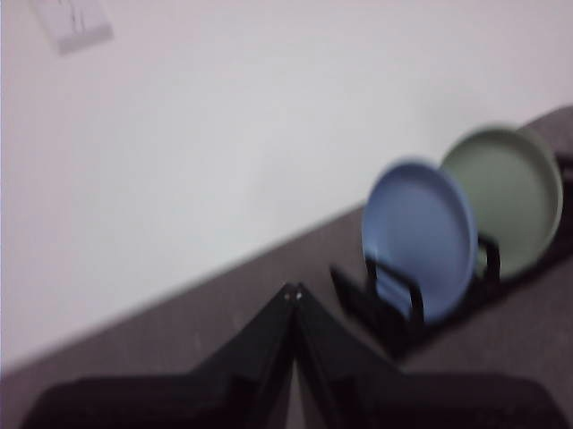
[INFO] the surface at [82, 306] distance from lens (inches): 29
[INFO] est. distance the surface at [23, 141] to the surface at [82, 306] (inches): 12
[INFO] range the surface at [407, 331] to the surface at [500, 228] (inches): 7
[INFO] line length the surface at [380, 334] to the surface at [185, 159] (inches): 18
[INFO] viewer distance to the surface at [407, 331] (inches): 18
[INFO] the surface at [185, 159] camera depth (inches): 29
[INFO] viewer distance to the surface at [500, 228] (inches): 20
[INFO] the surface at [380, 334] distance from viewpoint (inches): 18
